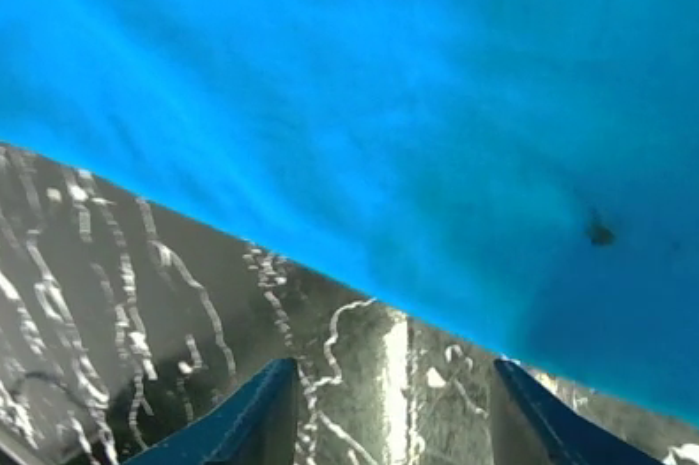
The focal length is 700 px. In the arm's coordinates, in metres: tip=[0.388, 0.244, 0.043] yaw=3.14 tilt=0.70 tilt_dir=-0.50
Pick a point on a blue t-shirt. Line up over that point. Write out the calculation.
Blue t-shirt: at (446, 62)
Where the gripper would land: (470, 303)
Error right in the image ~ -0.007 m
Error up in the image ~ 0.059 m
Image right, in the arm's axes = (cos(yaw), sin(yaw)) = (cos(3.14), sin(3.14)) = (-1.000, 0.002)
Image up, in the arm's axes = (-sin(yaw), cos(yaw)) = (-0.002, -1.000)
Move = error right * image right + error up * image up = -0.007 * (-1.000, 0.002) + 0.059 * (-0.002, -1.000) = (0.007, -0.059) m
New position = tip + move = (0.388, 0.244) + (0.007, -0.059) = (0.395, 0.185) m
Length of the move = sqrt(0.007**2 + (-0.059)**2) = 0.059 m
Lined up to begin with (within 0.02 m)? 0.059 >= 0.02, so no
